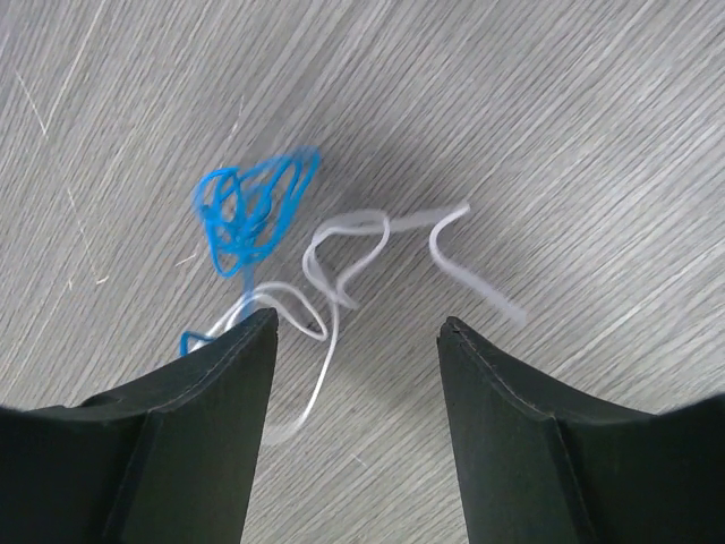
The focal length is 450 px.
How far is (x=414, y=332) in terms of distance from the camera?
0.567ft

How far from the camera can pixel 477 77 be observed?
0.479ft

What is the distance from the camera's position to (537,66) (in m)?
0.141

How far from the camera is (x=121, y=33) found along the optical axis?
171 mm

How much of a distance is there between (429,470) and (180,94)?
18.3 centimetres

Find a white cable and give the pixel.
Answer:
(350, 254)

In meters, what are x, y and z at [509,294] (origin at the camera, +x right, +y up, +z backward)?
(0.052, -0.008, -0.161)

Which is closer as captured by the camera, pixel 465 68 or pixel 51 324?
pixel 465 68

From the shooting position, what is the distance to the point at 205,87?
0.169m

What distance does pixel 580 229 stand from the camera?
15.0 cm

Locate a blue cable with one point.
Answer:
(255, 211)

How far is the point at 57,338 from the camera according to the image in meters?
0.218

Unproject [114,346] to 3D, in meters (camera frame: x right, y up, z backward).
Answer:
(-0.119, -0.036, -0.210)

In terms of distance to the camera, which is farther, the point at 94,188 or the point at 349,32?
the point at 94,188

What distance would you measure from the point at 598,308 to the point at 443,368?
0.060 meters

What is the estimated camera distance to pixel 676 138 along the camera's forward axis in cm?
13.7

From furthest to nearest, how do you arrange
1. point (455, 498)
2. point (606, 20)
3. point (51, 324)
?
point (51, 324)
point (455, 498)
point (606, 20)

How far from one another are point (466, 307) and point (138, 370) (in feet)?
0.511

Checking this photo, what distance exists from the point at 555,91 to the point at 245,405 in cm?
13.3
